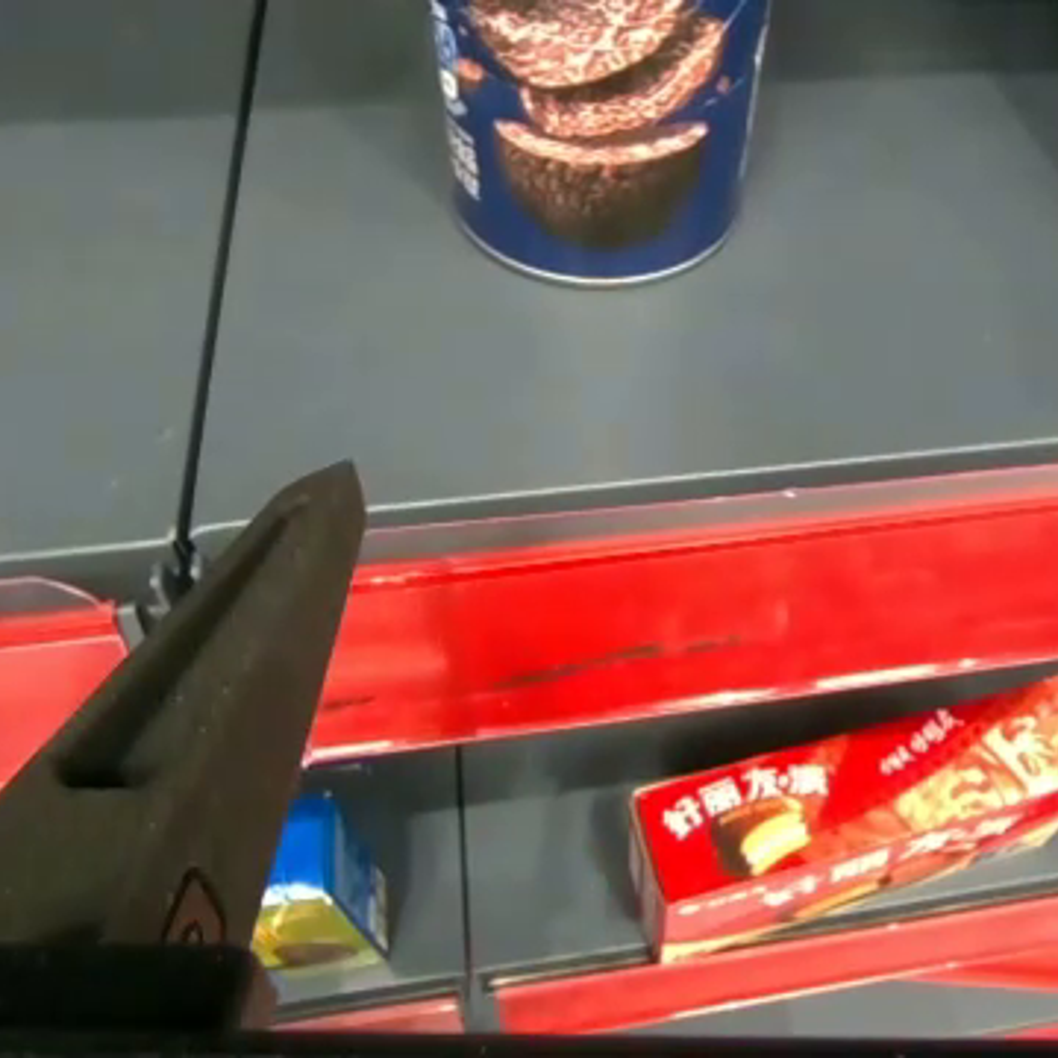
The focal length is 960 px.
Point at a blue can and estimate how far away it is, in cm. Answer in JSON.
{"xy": [595, 86], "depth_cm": 18.2}
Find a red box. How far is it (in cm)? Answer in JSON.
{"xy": [830, 821], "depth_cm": 45.3}
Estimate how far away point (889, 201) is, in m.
0.237
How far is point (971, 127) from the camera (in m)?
0.256
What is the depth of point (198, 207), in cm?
22.4
